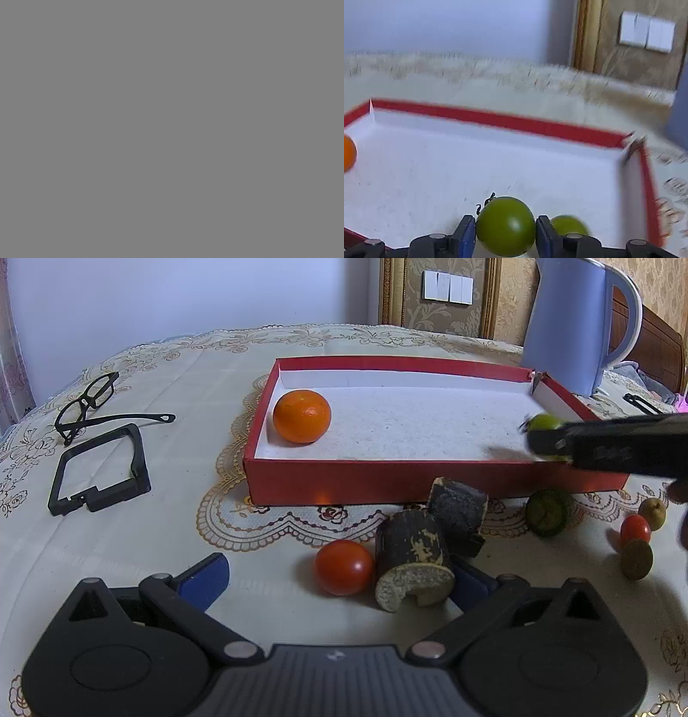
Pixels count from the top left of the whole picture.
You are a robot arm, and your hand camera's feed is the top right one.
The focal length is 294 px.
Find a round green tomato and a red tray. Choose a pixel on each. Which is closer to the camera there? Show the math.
Round green tomato: pixel (506, 226), depth ≈ 13.1 cm
Red tray: pixel (508, 123), depth ≈ 30.3 cm
Depths: 13.1 < 30.3
Closer: round green tomato
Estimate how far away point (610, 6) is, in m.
0.714
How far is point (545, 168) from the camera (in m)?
0.279
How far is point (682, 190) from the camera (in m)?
0.262
